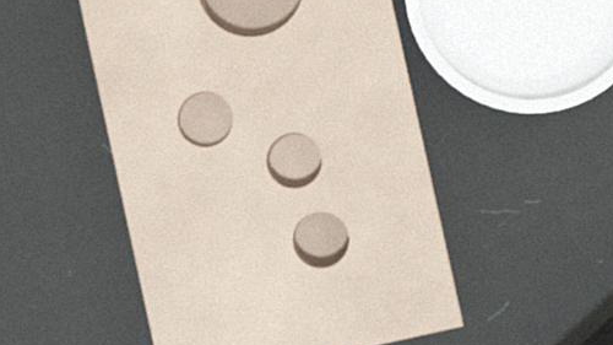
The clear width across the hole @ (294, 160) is 2.0 centimeters.
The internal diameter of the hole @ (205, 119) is 2.0 centimeters.
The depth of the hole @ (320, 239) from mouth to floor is 1.3 centimeters.
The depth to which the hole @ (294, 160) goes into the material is 1.3 centimeters.
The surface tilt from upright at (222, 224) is 90°.
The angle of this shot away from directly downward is 3°.
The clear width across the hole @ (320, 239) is 2.0 centimeters.
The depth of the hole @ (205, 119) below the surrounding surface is 0.6 centimeters.
